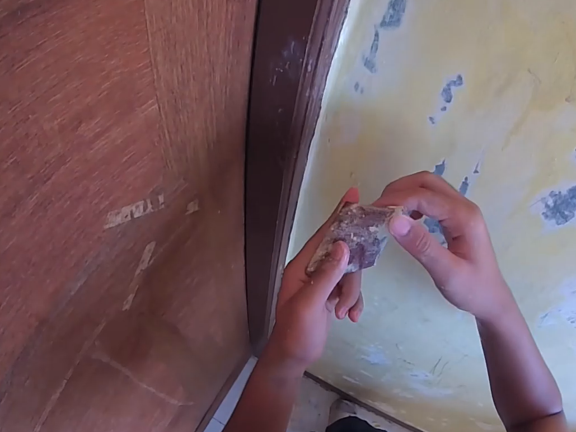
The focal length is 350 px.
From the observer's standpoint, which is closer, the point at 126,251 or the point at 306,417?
the point at 126,251

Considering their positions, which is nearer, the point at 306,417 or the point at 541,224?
the point at 541,224

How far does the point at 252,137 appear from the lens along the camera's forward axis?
41.3cm

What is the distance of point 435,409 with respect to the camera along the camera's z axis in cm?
91.1

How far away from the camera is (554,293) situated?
0.361m

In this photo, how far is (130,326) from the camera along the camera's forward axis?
0.379 meters

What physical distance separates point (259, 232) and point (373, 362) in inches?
21.85

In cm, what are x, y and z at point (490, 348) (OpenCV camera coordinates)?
(21.1, 13.7, 29.8)

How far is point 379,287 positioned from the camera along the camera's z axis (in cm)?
60.6

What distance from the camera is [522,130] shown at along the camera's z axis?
273mm

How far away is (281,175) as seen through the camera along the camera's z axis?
43.8 centimetres

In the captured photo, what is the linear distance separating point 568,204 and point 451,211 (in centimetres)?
17.3

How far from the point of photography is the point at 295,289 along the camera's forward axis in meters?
0.291

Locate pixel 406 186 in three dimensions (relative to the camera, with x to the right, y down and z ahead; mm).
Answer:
(101, -27, 285)

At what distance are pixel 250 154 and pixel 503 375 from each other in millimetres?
409

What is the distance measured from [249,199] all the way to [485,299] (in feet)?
1.190

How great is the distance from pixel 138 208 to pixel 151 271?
104mm

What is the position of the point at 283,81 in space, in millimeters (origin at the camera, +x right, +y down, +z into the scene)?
(-8, -135, 330)

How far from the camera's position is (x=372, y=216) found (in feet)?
0.891

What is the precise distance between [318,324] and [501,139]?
0.841ft
